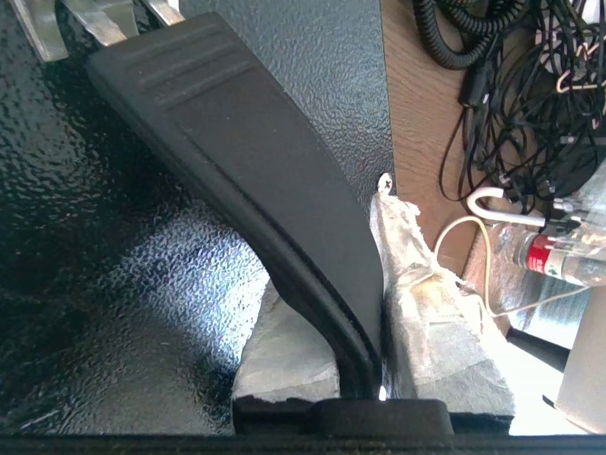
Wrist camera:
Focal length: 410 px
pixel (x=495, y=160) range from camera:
75 centimetres
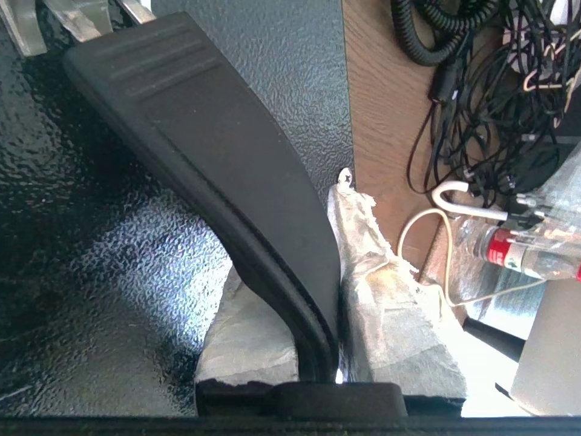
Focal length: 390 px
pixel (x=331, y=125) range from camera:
48 centimetres
